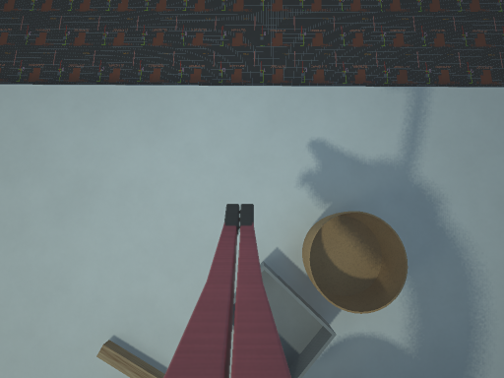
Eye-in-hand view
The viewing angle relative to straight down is 8°.
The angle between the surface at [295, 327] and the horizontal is 0°.
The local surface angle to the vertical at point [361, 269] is 90°.
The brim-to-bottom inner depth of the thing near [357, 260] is 3.6 centimetres.
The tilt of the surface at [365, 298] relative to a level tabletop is 86°.
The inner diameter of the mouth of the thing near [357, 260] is 9.2 centimetres.
